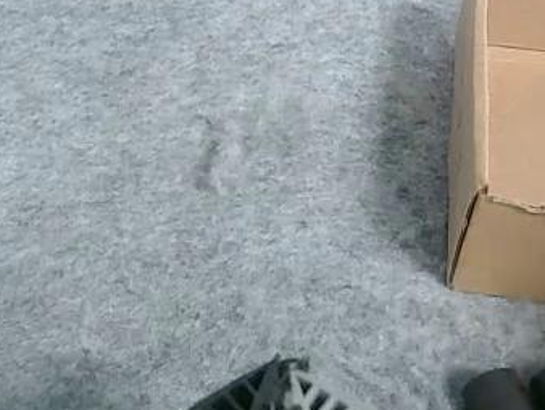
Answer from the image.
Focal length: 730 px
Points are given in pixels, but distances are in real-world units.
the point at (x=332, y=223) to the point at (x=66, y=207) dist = 101 mm.
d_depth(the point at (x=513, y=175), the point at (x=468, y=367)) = 59 mm.
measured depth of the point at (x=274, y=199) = 284 mm.
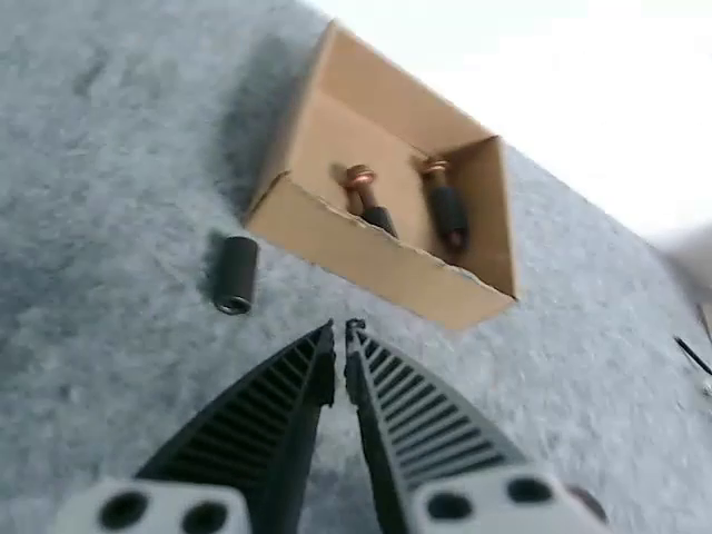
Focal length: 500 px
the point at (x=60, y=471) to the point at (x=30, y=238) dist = 91 mm.
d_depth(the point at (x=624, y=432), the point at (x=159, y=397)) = 172 mm.
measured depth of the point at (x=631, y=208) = 545 mm.
